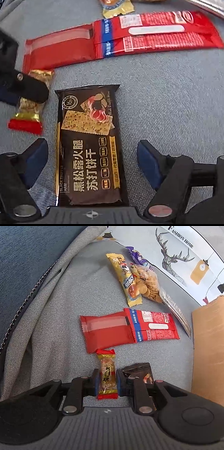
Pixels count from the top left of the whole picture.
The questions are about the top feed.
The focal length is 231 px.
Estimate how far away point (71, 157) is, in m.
0.134
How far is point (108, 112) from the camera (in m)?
0.153
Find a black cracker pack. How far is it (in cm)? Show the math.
Position in the image: (90, 145)
Edge pixels: (56, 148), (121, 144)
Apparent size = √((121 - 56)² + (148 - 144)²) = 65 px
Physical size ≈ 4.0 cm
Depth = focal length × physical size / apparent size = 231 × 4.0 / 65 = 14.2 cm
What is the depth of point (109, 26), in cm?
25.0
